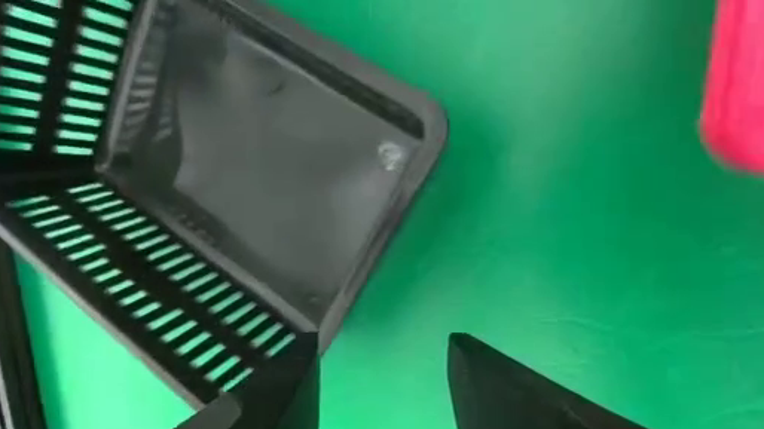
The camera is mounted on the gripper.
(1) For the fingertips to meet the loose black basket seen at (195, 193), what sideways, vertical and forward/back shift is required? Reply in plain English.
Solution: In the tool frame, the loose black basket seen at (195, 193) is offset from the fingertips by 7.2 cm left, 1.9 cm up and 9.6 cm forward.
